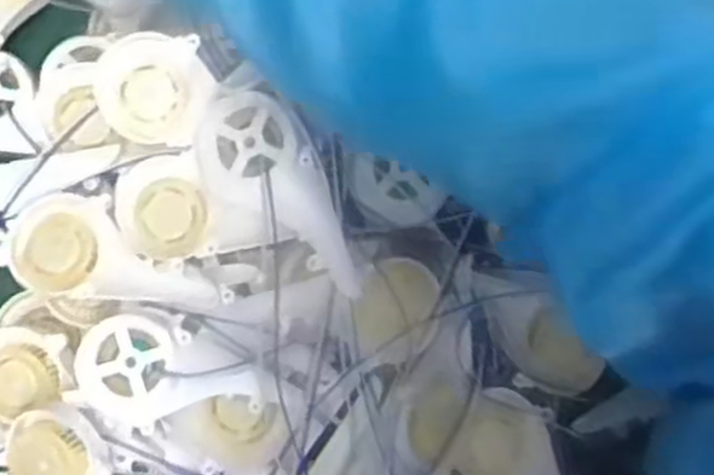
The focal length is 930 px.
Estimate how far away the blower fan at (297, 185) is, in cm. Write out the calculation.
Edge pixels: (194, 149), (357, 273)
True size: about 8.4 cm
Size in the image = sqrt((357 - 194)^2 + (273 - 149)^2) = 205 px
Depth = focal length * true size / size in the image = 930 * 8.4 / 205 = 38.1 cm
